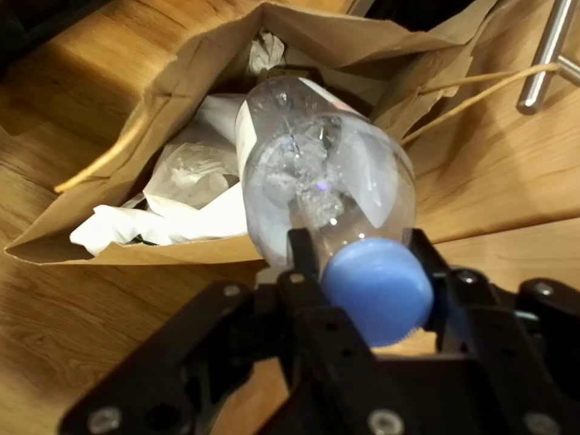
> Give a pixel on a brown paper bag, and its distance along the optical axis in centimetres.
(325, 32), 32.2 centimeters
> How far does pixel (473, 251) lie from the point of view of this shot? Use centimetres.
Approximately 26.8 centimeters.
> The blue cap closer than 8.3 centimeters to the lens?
No.
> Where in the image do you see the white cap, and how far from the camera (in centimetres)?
No white cap in view, so I can't say.
